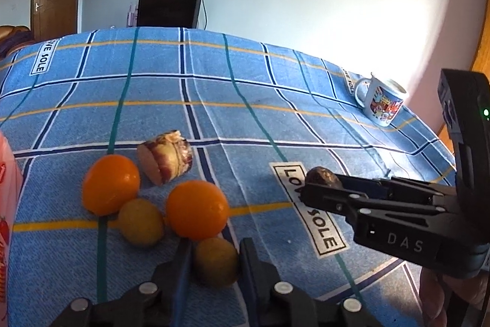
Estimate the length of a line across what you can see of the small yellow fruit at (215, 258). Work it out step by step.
Actual size ≈ 2.7 cm
Edge pixels: (215, 236), (215, 288)
Size in pixels = 288 − 236 = 52 px
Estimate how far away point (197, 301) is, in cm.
10.9
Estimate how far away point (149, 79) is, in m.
0.280
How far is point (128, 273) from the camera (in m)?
0.112
